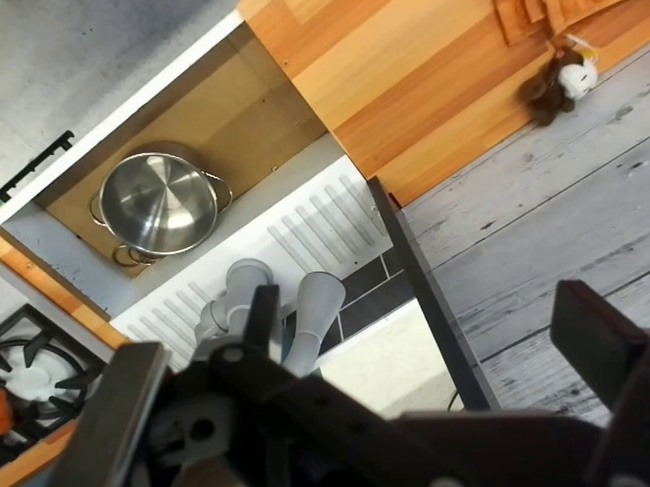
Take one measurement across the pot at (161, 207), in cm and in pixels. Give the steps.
Real size ≈ 11.8 cm
Edge pixels: (114, 166), (195, 247)
Size in the image = √((195 - 114)² + (247 - 166)²) = 115 px
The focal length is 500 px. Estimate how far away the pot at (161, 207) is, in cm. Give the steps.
Distance from the camera = focal length · real size / size in the image = 500 · 11.8 / 115 = 51.3 cm
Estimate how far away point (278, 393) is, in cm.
9.3
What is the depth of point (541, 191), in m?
0.402
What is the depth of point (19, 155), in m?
1.040
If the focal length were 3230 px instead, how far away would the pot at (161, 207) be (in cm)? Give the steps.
Distance from the camera = focal length · real size / size in the image = 3230 · 11.8 / 115 = 331.4 cm
